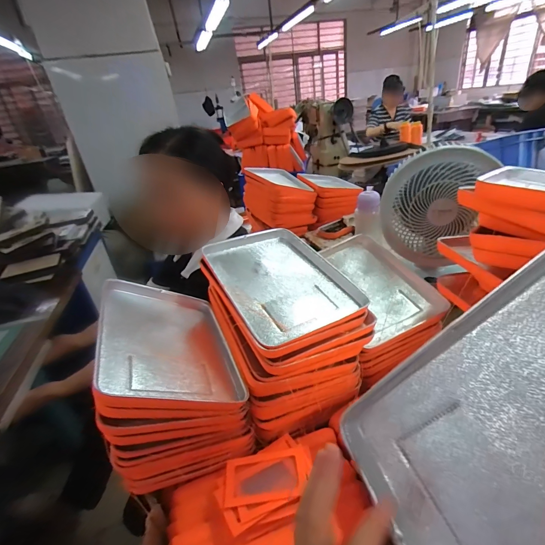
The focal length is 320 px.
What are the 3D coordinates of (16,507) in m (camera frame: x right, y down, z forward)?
(-0.771, 0.711, 0.955)

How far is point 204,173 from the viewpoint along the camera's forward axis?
0.737 metres

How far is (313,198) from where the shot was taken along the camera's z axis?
111.5cm

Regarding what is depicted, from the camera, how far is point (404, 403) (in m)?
0.242

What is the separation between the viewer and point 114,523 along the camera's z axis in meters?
1.009

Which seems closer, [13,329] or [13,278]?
[13,329]

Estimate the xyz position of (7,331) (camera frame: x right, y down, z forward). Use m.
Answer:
(-0.629, 0.143, 0.773)

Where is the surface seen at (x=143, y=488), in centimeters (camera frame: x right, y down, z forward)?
(-16.3, 27.6, 39.8)

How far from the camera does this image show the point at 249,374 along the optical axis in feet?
1.377

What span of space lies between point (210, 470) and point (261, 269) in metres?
0.311

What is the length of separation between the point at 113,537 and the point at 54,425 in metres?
0.408

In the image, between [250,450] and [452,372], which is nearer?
[452,372]

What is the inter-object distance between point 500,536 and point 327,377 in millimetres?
257

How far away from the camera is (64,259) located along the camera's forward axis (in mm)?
1093

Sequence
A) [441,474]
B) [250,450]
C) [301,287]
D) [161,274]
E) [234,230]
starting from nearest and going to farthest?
[441,474], [250,450], [301,287], [234,230], [161,274]

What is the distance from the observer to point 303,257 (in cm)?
58.1

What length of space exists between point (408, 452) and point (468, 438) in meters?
0.049

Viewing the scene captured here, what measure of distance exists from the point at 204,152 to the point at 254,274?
358 millimetres

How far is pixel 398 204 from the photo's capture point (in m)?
0.611

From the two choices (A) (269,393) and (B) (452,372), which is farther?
(A) (269,393)

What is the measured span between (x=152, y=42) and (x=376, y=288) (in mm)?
2369

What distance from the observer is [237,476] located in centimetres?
40.4

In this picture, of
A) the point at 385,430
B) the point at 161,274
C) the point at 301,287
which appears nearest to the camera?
the point at 385,430
